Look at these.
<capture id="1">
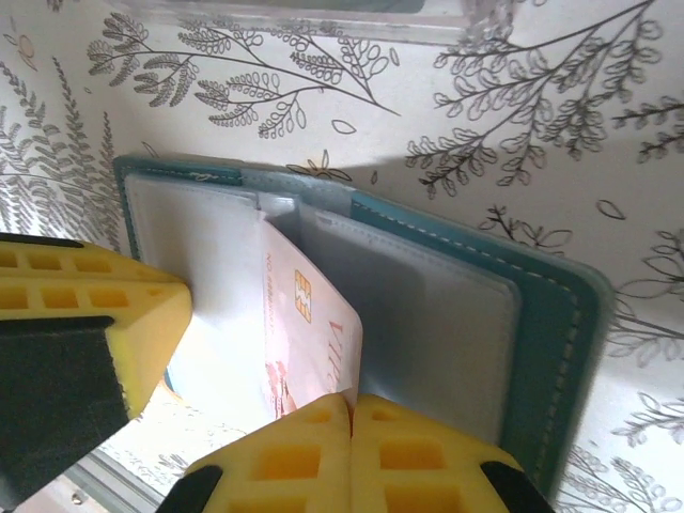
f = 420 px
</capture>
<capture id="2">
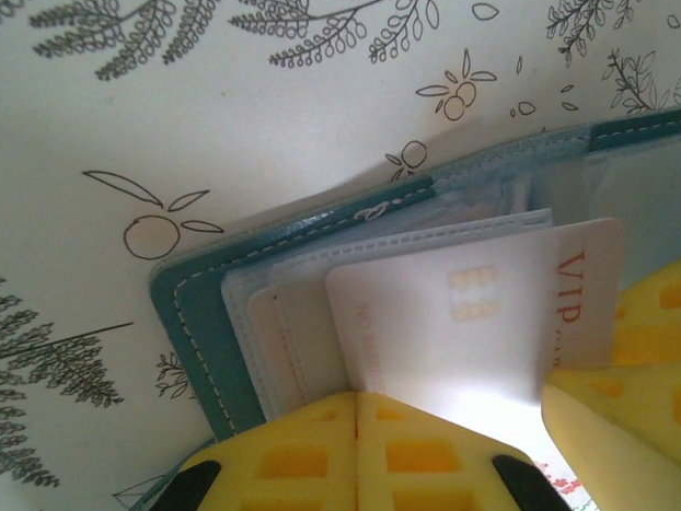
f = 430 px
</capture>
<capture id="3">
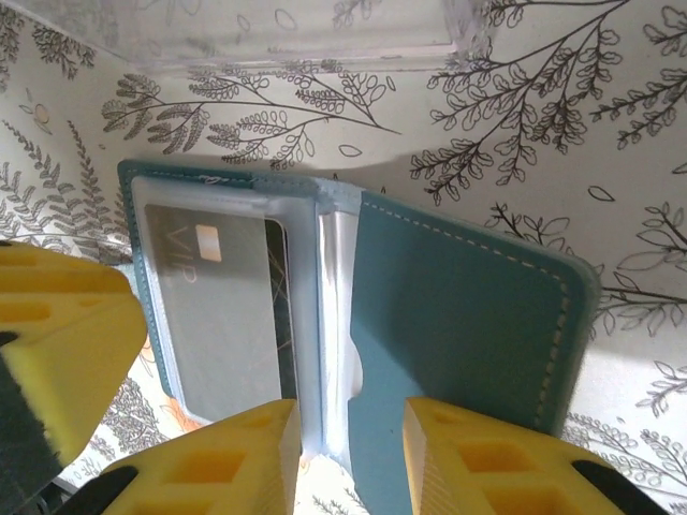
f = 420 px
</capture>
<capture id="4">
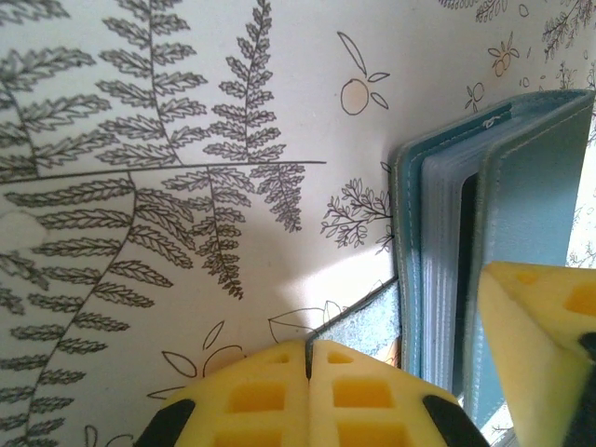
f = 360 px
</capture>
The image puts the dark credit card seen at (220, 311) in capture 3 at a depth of 13.8 cm.
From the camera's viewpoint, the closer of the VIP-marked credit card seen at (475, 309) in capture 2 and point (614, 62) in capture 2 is the VIP-marked credit card seen at (475, 309) in capture 2.
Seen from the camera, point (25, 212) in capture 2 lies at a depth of 6.3 cm.
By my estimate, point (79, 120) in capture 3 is 15.5 cm from the camera.
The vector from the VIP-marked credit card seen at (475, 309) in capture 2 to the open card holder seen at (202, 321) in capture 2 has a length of 5.2 cm.
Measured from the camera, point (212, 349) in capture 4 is 7.8 cm away.
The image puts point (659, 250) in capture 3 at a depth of 9.1 cm.
